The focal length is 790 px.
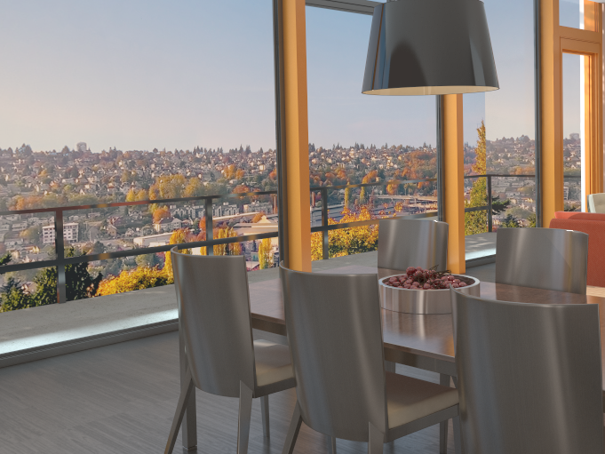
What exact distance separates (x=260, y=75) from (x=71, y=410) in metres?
3.27

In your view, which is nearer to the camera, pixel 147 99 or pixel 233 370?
pixel 233 370

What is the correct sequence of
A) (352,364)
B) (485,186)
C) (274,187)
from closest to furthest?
1. (352,364)
2. (274,187)
3. (485,186)

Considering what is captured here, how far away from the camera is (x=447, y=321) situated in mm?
2999

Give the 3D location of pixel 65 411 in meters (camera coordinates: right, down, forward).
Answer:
(-1.26, 0.98, 4.30)

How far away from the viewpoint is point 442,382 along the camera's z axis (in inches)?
139

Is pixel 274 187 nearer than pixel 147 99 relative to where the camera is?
No

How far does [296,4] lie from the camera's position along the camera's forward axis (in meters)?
6.49

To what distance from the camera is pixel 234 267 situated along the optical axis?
10.2ft

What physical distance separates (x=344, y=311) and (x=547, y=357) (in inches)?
29.5

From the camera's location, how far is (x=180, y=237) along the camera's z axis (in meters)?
6.10

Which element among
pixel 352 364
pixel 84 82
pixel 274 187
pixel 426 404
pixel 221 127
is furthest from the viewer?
pixel 274 187

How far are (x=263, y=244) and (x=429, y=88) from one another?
3.40 metres

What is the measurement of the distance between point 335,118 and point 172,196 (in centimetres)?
187

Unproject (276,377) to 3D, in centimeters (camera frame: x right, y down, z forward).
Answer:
(-10, 61, 327)

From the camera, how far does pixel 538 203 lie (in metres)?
9.58

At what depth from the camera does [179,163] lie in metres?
6.05

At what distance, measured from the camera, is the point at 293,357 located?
2841 mm

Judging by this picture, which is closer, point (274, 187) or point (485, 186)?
point (274, 187)

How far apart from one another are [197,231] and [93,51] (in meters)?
1.58

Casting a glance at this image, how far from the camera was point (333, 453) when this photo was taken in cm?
350

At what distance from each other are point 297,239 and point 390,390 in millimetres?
3835

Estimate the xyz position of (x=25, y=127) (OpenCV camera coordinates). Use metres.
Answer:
(-1.83, -0.66, 5.22)
